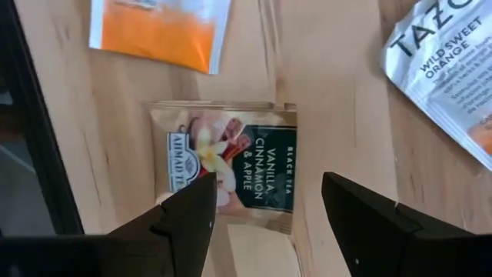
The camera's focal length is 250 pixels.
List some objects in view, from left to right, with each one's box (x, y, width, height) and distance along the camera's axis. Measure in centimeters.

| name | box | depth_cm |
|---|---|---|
| orange tea bag packet | [89, 0, 142, 74] | 12.0 |
| brown tea bag packet | [149, 101, 148, 133] | 12.4 |
| white Tazo tea packet | [381, 0, 111, 170] | 10.3 |

